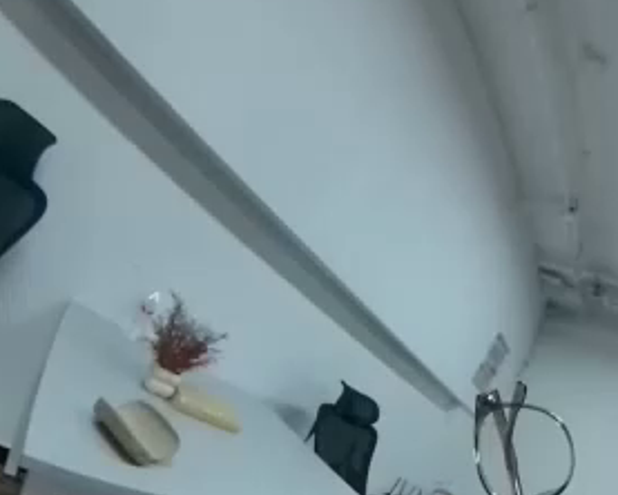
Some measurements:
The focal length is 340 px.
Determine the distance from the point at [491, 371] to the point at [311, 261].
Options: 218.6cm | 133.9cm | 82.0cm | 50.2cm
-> 218.6cm
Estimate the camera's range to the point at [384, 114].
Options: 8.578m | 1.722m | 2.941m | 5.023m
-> 1.722m
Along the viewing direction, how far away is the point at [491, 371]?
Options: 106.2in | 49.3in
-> 106.2in
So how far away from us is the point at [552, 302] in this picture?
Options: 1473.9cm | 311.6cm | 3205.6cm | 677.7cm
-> 311.6cm
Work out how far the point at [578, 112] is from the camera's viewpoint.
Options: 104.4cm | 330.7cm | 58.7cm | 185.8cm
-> 185.8cm
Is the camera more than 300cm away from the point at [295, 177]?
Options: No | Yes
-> No
